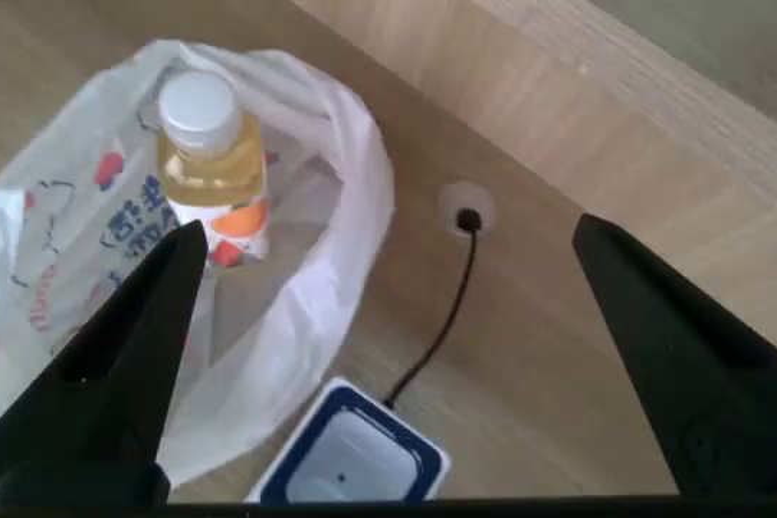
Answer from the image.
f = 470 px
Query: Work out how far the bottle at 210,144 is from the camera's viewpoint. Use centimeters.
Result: 24.1 centimeters.
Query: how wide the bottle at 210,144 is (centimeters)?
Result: 5.9 centimeters.
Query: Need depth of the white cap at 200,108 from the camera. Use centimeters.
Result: 23.4 centimeters.
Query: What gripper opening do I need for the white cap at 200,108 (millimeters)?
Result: 40 millimeters.
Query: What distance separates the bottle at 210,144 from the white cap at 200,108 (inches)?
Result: 0.7 inches.
